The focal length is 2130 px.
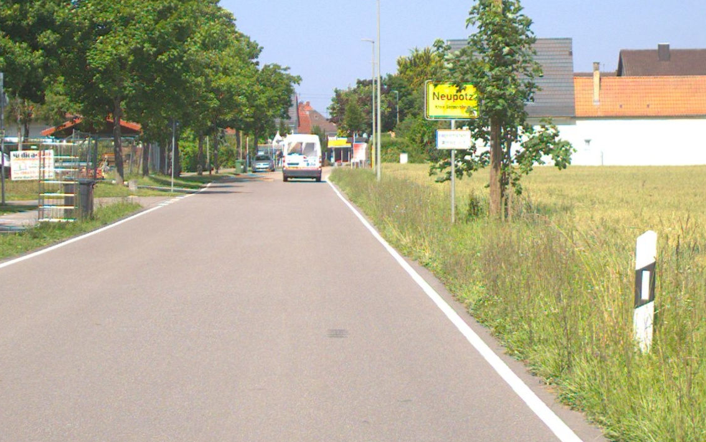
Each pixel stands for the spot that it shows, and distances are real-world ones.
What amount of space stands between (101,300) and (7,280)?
3679mm

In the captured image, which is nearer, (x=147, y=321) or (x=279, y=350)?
(x=279, y=350)

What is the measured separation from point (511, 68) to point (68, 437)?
2607cm

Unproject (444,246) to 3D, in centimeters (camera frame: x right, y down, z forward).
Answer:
(138, 38, 3210)

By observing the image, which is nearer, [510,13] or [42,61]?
[510,13]

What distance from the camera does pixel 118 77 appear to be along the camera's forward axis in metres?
78.7

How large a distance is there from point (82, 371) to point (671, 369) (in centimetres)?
468

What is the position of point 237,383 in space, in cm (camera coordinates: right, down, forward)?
(-79, 110, 1457)

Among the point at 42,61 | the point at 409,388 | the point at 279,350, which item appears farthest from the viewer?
the point at 42,61

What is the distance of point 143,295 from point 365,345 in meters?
6.41

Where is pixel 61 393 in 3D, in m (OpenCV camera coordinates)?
(-1.90, 1.12, 13.93)

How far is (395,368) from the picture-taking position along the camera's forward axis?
15.6 m

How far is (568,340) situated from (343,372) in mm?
1744

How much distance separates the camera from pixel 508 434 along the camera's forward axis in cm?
1196

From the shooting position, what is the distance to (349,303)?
22.4 metres

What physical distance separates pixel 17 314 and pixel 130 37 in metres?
57.9

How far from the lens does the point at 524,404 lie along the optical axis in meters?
13.4

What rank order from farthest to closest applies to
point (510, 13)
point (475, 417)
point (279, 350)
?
point (510, 13)
point (279, 350)
point (475, 417)

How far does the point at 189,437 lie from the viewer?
1183cm

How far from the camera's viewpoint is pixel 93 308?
2138cm

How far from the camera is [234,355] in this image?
16679mm

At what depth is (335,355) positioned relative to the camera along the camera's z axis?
16.8m

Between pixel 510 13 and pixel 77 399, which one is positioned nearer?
pixel 77 399
